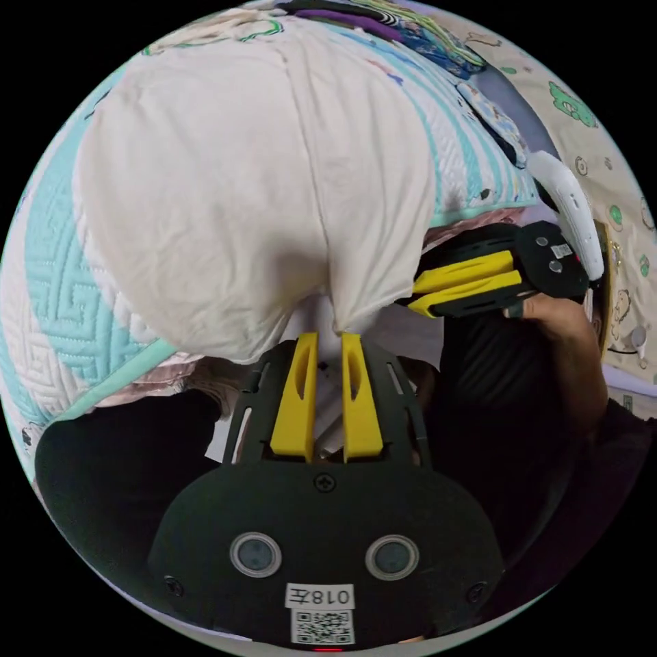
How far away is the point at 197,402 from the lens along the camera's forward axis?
0.418 meters

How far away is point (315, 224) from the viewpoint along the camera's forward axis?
0.133m

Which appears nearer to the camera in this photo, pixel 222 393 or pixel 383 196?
pixel 383 196

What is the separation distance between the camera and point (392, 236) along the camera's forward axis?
0.592 ft

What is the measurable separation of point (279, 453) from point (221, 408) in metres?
0.604

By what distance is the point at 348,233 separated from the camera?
15.2cm

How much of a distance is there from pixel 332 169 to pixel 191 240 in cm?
11.2

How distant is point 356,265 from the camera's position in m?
0.170

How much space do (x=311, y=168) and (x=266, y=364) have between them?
0.136 m

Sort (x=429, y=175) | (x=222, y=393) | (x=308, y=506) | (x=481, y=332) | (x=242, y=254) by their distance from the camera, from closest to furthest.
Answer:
1. (x=308, y=506)
2. (x=242, y=254)
3. (x=429, y=175)
4. (x=481, y=332)
5. (x=222, y=393)

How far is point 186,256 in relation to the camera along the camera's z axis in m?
0.095

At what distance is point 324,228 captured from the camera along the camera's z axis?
0.456ft

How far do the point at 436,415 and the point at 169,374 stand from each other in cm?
42.2

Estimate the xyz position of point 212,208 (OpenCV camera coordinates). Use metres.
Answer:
(-0.073, -0.077, 0.089)

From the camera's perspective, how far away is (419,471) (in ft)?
0.157

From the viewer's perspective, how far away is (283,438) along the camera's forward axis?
0.213 feet

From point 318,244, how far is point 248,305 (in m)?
0.074

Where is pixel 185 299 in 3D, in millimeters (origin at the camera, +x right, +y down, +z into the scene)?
(-100, -24, 108)

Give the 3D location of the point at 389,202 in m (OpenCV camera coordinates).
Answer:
(0.056, -0.128, 0.155)

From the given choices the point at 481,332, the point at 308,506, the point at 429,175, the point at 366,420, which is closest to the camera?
the point at 308,506

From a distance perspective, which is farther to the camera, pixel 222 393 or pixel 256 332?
pixel 222 393

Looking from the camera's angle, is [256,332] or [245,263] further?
[256,332]

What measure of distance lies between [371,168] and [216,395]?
2.199ft
